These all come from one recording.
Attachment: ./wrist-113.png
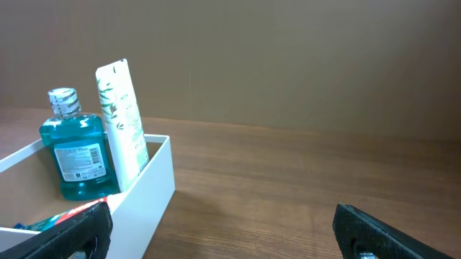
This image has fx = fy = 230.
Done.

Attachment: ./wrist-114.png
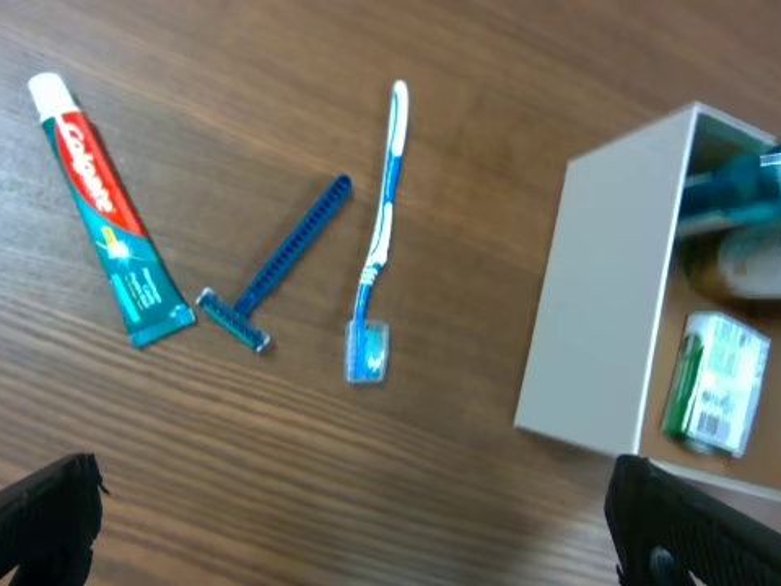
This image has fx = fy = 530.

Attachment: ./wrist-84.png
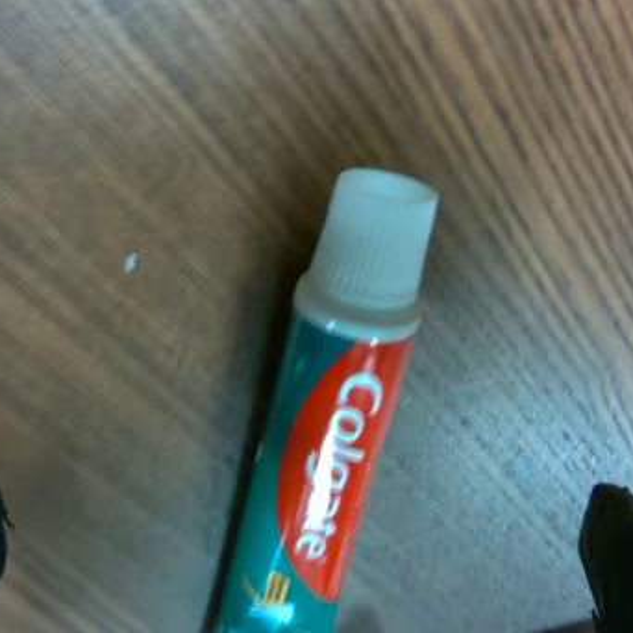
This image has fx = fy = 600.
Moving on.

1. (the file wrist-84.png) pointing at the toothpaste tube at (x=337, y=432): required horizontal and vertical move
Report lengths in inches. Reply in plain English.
0.3 in right and 0.3 in up in the end effector's frame.
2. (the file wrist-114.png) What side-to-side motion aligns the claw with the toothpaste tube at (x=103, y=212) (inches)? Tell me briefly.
Close to 5.1 in left.
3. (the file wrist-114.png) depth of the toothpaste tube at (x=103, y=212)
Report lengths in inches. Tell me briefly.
10.6 in from the camera.
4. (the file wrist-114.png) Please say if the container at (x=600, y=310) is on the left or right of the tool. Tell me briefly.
Right, I think.
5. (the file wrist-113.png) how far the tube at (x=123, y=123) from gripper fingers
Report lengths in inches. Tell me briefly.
Looks like 9.1 in.
